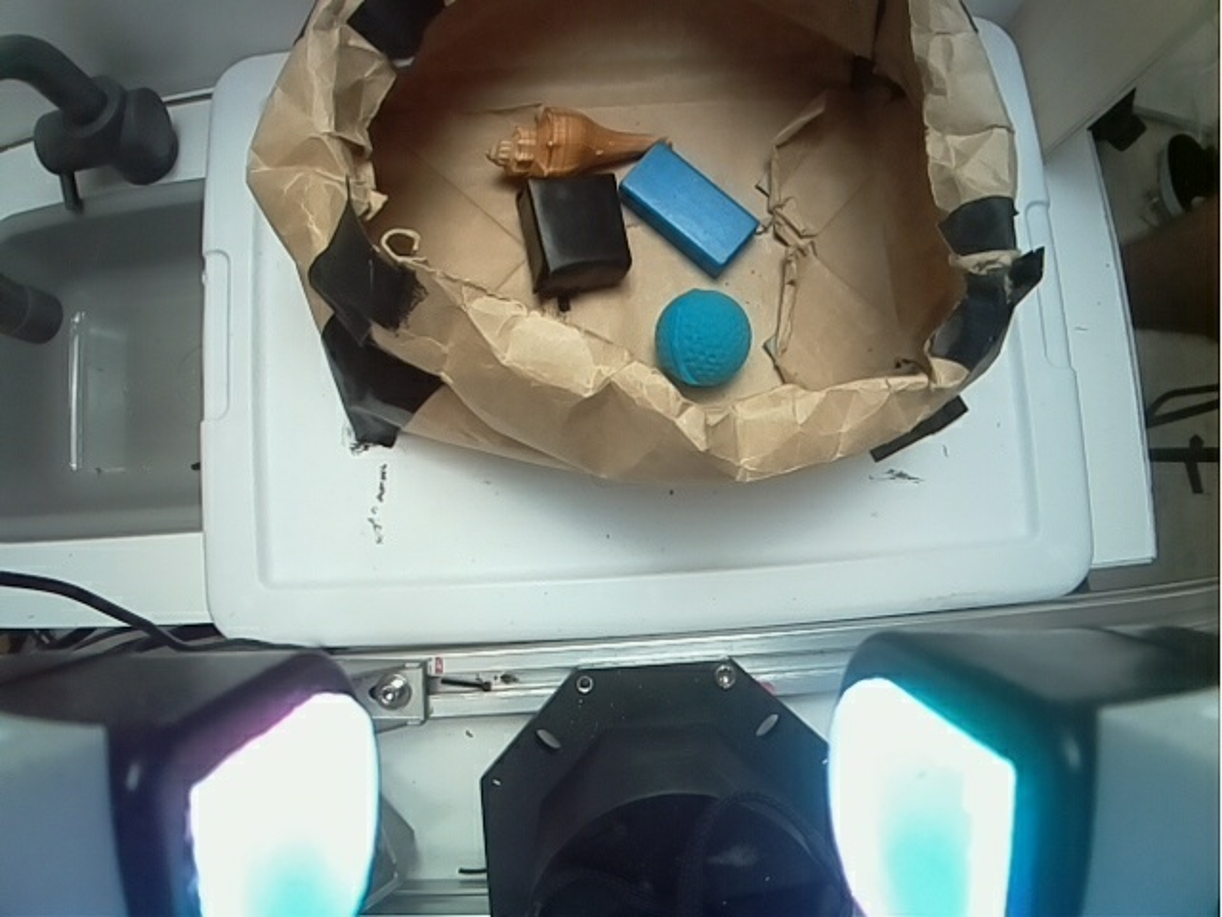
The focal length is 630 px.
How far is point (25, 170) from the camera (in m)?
0.308
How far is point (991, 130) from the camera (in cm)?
19.8
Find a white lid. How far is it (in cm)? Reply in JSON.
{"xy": [631, 545], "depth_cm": 28.5}
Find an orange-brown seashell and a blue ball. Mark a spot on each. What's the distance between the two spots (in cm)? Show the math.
Orange-brown seashell: pixel (568, 140), depth ≈ 27.6 cm
Blue ball: pixel (705, 339), depth ≈ 26.6 cm
Gap in the image plane ≈ 10.9 cm
Depth gap = 27.6 − 26.6 = 1.0 cm
Straight-line distance = √(gap in the image plane² + depth gap²) = √(10.9² + 1.0²) = 10.9 cm
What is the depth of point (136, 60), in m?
0.289
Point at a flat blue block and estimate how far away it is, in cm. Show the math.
Location: (688, 209)
Edges: (636, 164), (738, 252)
Apparent size = √((738 − 636)² + (252 − 164)²) = 135 px
Physical size ≈ 6.2 cm
Depth = focal length × physical size / apparent size = 630 × 6.2 / 135 = 28.9 cm
